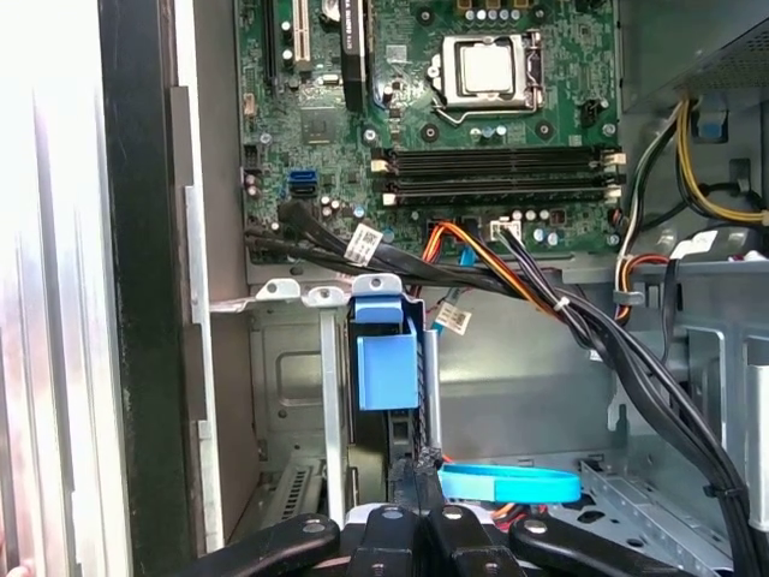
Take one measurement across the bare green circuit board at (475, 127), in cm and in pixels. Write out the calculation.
Physical size ≈ 24.3 cm
Edge pixels: (242, 127), (615, 127)
Apparent size = 615 − 242 = 373 px
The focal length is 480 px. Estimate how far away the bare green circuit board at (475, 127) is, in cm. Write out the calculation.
Depth = focal length × physical size / apparent size = 480 × 24.3 / 373 = 31.3 cm
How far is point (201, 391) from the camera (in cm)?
15.4
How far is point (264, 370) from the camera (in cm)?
31.8
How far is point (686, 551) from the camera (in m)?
0.217
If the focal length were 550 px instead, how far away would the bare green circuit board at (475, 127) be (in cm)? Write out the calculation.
Depth = focal length × physical size / apparent size = 550 × 24.3 / 373 = 35.8 cm
